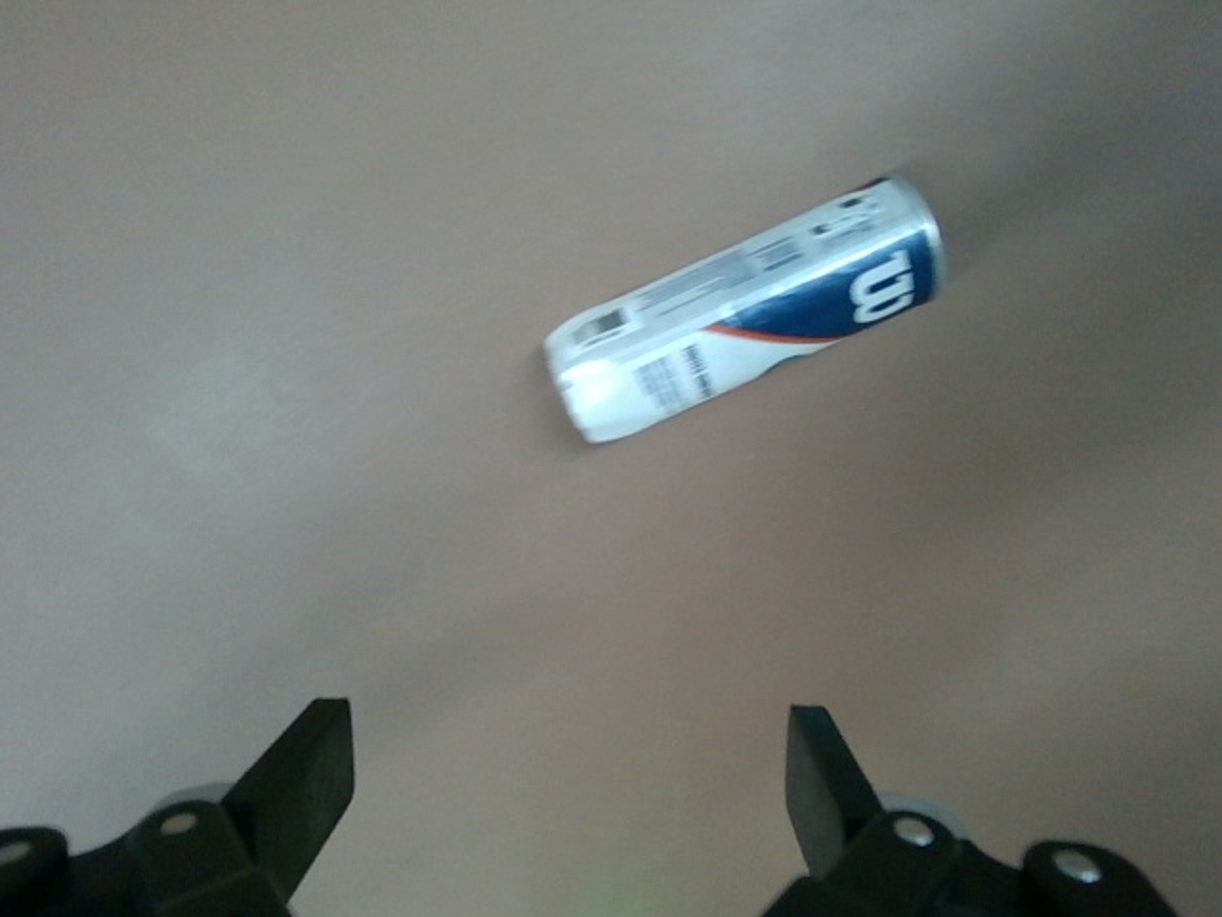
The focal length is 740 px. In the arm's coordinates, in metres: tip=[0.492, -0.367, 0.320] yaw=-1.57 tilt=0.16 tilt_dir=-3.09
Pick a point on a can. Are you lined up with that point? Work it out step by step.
Can: pixel (846, 266)
Spot straight below the gripper: (596, 440)
Gap right in the image ≈ 0.134 m
Gap up in the image ≈ 0.105 m
Image right, in the arm's axes = (cos(yaw), sin(yaw)) = (cos(-1.57), sin(-1.57)) = (0.001, -1.000)
Image up, in the arm's axes = (-sin(yaw), cos(yaw)) = (1.000, 0.001)
Move = gap right · image right + gap up · image up = 0.134 · (0.001, -1.000) + 0.105 · (1.000, 0.001) = (0.105, -0.134) m
New position = tip + move = (0.492, -0.367) + (0.105, -0.134) = (0.597, -0.501) m
Distance to move = √(0.105² + (-0.134)²) = 0.170 m
Lined up (within 0.02 m)? 0.170 ≥ 0.02, so no
